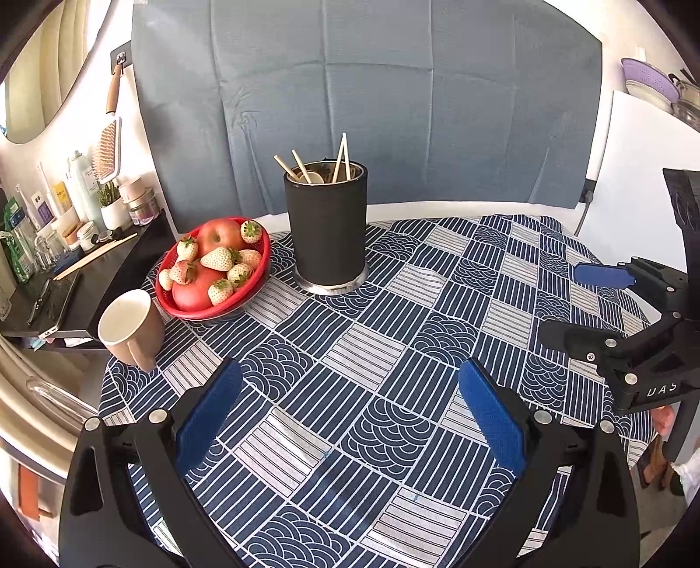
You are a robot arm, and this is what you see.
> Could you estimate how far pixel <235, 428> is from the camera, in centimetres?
Approx. 23.5 centimetres.
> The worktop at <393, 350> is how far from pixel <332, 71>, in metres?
Approx. 0.467 metres.
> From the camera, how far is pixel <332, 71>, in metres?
Approx. 0.367 metres.
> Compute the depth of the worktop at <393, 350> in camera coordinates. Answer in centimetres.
Approx. 30.9 centimetres.
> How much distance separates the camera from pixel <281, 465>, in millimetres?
Approx. 209 millimetres.
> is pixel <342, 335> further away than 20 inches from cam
No.
